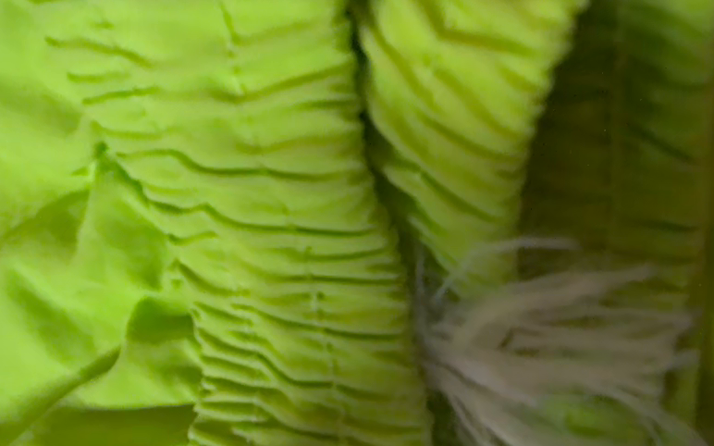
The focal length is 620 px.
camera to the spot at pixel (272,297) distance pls 9.3 cm
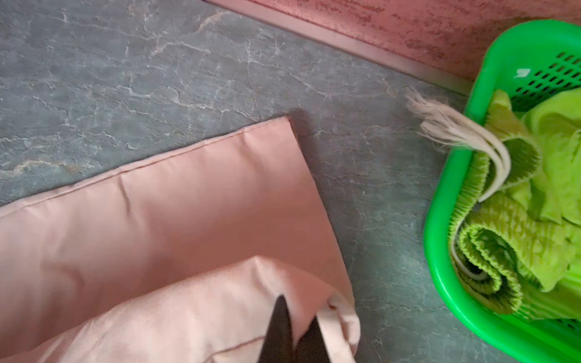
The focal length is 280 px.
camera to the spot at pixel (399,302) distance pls 29.9 cm
